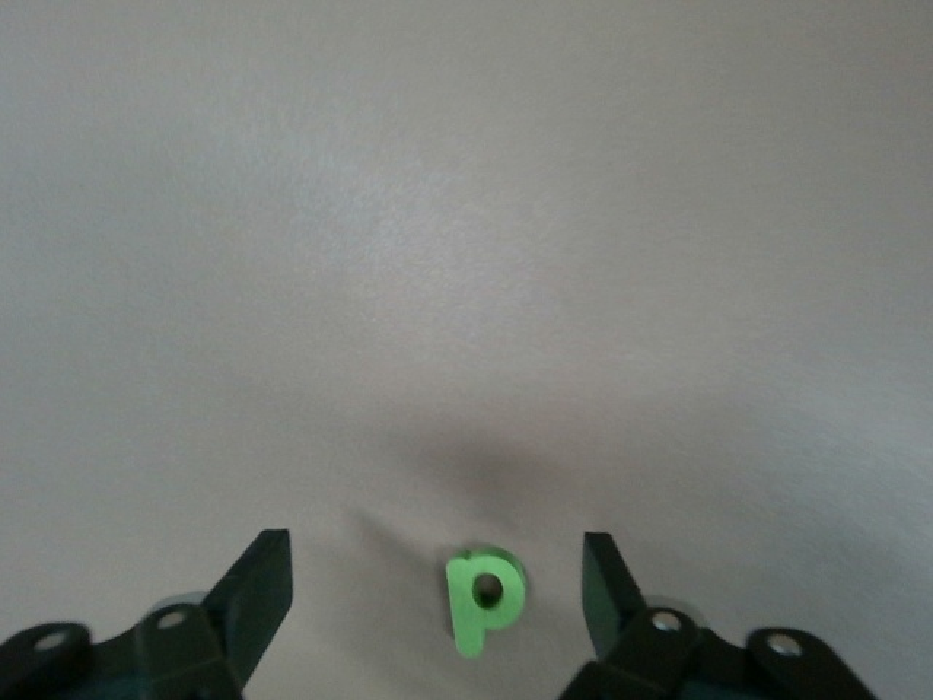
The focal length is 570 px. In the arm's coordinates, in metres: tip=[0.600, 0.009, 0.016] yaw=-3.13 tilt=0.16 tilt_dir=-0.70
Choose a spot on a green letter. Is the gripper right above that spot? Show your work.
Green letter: pixel (484, 576)
Going straight down, the gripper lands at: (449, 543)
Gap right in the picture ≈ 0.012 m
Gap up in the picture ≈ -0.011 m
Picture right, in the arm's axes = (cos(yaw), sin(yaw)) = (cos(-3.13), sin(-3.13)) = (-1.000, -0.012)
Picture up, in the arm's axes = (-sin(yaw), cos(yaw)) = (0.012, -1.000)
Move = gap right × picture right + gap up × picture up = 0.012 × (-1.000, -0.012) + (-0.011) × (0.012, -1.000) = (-0.012, 0.011) m
New position = tip + move = (0.600, 0.009) + (-0.012, 0.011) = (0.588, 0.020) m
Distance to move = √((-0.012)² + 0.011²) = 0.016 m
Lined up (within 0.02 m)? 0.016 < 0.02, so yes
